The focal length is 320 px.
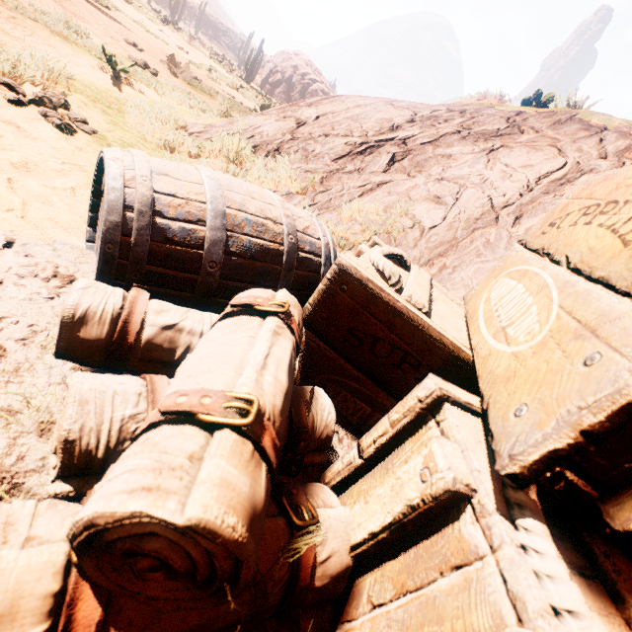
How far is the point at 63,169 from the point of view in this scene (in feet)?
6.68

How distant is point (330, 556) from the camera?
25.8 inches

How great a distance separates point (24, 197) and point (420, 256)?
2.58 m

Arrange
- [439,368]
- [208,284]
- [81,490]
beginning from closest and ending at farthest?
[81,490] < [439,368] < [208,284]

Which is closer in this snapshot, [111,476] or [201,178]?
[111,476]

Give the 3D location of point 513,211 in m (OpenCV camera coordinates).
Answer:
(1.76, -0.93, 2.82)

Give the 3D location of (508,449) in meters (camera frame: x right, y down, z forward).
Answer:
(0.30, 0.21, 0.49)

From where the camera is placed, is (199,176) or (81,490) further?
(199,176)

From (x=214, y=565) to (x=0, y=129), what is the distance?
2982 millimetres

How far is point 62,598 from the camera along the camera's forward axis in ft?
1.39

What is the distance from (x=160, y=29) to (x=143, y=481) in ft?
81.1

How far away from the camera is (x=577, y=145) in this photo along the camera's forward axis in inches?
126

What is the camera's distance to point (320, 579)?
0.64 m

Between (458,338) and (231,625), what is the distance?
99cm

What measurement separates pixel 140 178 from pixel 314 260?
767 millimetres

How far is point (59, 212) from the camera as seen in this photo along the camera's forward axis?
1604 millimetres

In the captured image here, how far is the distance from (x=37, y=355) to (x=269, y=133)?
3.86 meters

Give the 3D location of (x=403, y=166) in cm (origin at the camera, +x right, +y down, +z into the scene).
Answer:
(89, -153, 323)

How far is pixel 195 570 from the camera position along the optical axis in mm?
398

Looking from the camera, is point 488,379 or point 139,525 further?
point 488,379

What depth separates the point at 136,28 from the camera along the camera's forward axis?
11.9 meters

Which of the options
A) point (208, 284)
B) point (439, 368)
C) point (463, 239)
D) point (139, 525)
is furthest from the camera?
point (463, 239)

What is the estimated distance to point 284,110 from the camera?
4.25 metres
